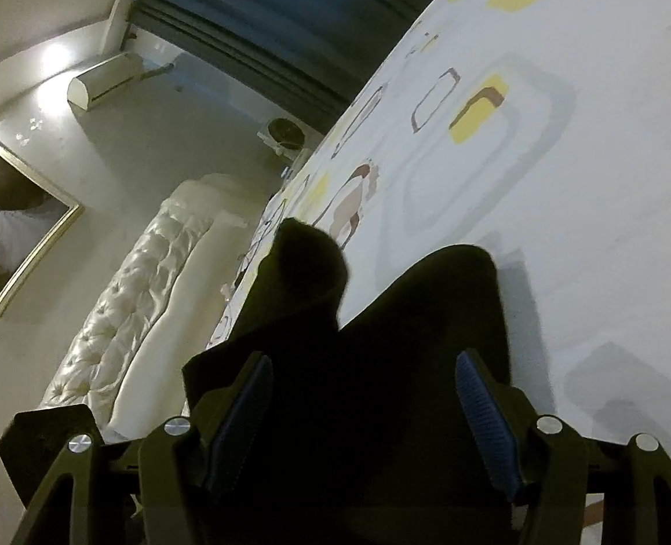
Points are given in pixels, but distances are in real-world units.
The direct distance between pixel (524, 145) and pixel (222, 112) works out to 3.34 m.
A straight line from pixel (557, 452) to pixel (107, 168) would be 2.61 m long.
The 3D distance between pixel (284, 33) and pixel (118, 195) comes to 1.92 m.
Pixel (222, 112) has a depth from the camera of 3.01 m.
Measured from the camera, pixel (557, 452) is 0.06 m away.
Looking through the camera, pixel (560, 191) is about 0.18 m away.
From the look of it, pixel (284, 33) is 2.55 m from the camera.
